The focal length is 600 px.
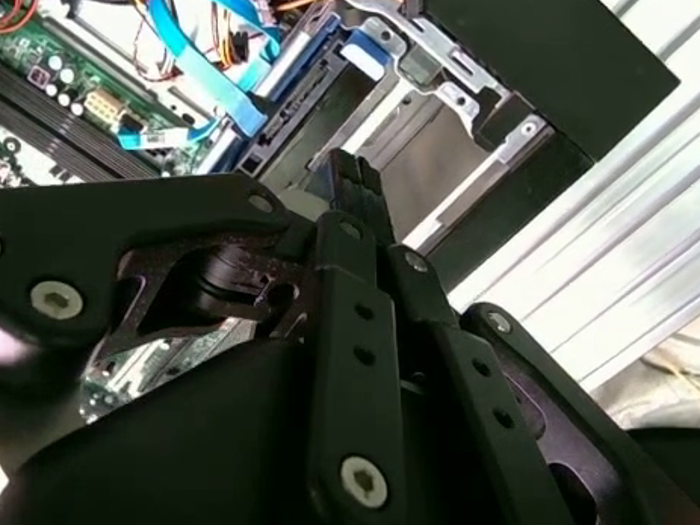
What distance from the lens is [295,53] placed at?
0.21m

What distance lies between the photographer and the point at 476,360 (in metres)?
0.10

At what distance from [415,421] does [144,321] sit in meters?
0.05

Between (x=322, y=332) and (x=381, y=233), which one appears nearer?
(x=322, y=332)

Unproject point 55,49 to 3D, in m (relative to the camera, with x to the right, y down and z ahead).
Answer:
(-0.174, -0.126, 0.334)

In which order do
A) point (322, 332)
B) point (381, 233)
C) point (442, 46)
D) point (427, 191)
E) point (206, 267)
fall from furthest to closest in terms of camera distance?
point (427, 191) → point (442, 46) → point (381, 233) → point (206, 267) → point (322, 332)

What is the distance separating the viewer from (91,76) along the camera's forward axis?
13.49 inches

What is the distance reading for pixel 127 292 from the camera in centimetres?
9.6

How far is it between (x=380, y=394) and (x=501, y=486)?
0.02 meters

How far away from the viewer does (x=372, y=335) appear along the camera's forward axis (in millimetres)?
94

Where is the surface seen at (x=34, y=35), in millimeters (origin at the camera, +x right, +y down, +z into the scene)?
(-185, -133, 330)

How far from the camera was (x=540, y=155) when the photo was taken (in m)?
0.21

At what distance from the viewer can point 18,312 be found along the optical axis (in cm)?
6.6

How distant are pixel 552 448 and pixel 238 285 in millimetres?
65

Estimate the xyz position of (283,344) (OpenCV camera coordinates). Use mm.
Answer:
(-10, 12, 92)

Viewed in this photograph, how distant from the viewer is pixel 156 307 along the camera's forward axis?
0.11 meters

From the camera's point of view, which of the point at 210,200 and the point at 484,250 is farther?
the point at 484,250

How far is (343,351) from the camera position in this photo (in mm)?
86

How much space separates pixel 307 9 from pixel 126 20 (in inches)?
6.84

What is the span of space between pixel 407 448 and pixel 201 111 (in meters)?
0.32

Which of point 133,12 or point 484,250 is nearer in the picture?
point 484,250

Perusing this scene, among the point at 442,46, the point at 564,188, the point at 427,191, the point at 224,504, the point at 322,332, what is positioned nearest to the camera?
the point at 224,504

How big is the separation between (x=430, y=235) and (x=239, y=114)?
90 millimetres
